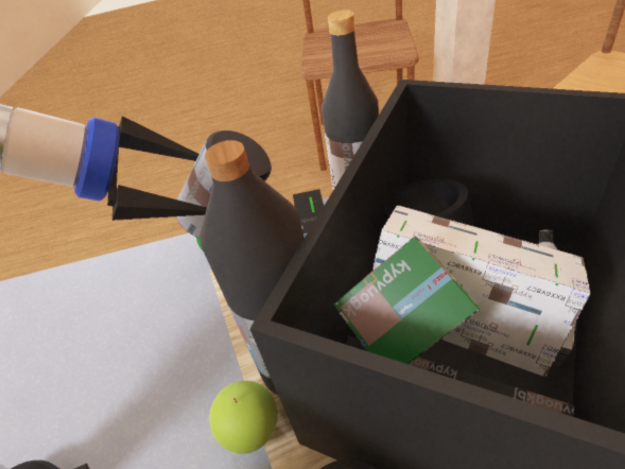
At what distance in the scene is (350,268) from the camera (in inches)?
19.21

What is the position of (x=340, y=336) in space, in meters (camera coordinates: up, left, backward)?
(-0.113, -0.030, -0.502)

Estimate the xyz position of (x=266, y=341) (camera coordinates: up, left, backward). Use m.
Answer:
(-0.078, 0.034, -0.331)

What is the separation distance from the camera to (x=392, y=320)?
1.220 ft

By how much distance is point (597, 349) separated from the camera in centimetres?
41.5

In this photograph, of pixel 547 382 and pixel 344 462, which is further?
pixel 547 382

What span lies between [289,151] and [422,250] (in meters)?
1.839

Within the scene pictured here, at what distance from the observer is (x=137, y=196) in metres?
0.421

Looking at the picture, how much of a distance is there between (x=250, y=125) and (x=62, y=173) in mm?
2039

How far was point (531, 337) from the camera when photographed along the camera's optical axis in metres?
0.395

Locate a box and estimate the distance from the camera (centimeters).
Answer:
(405, 305), 36.9 centimeters

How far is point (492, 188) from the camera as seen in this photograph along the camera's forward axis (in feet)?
1.971

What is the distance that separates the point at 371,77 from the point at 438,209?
217.0 centimetres

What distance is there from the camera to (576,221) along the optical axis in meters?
0.584

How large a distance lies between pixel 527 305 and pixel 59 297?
0.644 metres

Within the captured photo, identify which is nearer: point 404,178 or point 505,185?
point 505,185

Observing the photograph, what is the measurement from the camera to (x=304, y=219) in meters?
0.674

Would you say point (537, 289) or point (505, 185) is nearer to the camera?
point (537, 289)
